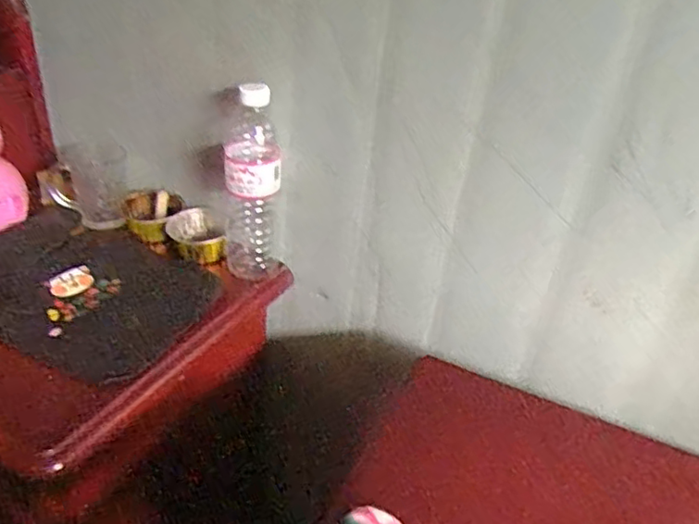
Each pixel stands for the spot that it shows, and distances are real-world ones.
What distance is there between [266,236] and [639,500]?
445mm

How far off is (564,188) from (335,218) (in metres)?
0.248

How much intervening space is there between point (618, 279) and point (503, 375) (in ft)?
0.528

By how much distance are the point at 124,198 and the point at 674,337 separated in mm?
623

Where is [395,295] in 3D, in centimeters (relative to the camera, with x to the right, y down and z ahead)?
(5.1, 3.8, 70.8)

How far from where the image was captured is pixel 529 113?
543 millimetres

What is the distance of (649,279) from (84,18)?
513mm

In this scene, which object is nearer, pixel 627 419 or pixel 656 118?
pixel 656 118

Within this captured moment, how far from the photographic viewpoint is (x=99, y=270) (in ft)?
2.281

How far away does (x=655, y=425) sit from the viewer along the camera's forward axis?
60.3cm

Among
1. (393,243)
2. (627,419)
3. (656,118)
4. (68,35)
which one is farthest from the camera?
(393,243)

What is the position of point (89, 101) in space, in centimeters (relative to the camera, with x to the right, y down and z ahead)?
(-27.5, -17.0, 65.2)

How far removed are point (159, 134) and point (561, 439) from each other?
0.538m

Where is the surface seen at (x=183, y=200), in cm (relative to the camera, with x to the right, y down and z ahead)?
(-20.8, -7.7, 78.1)

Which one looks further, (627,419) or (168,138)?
(168,138)

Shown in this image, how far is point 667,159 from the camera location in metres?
0.493

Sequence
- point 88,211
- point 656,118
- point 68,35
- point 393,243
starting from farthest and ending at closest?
point 88,211, point 393,243, point 68,35, point 656,118

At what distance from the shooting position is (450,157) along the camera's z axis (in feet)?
2.004

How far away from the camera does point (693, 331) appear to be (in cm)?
55.2

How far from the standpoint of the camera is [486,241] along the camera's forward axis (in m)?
0.630

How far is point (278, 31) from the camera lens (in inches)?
24.13

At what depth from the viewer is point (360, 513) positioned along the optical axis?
0.455 m

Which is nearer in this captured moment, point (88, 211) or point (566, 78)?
point (566, 78)
